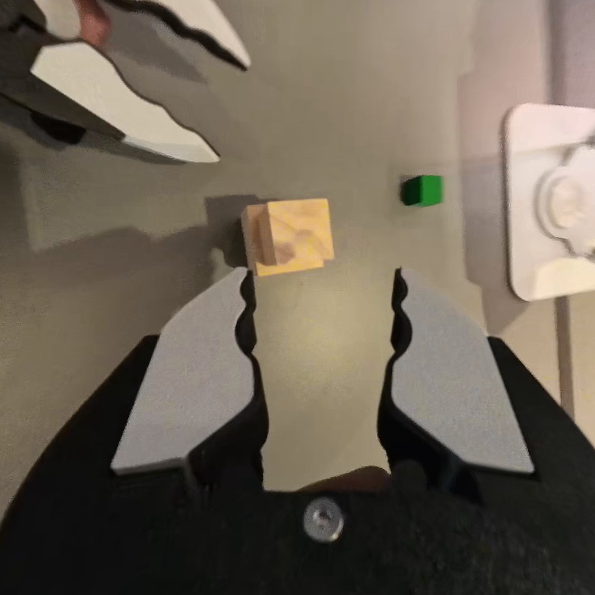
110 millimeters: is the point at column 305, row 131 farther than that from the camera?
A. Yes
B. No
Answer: A.
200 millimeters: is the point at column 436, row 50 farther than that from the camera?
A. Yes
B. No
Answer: A.
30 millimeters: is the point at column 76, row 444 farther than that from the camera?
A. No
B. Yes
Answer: B.
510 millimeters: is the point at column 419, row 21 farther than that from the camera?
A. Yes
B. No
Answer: B.
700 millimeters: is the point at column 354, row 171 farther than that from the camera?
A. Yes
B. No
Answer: B.
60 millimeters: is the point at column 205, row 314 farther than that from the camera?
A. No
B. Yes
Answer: B.
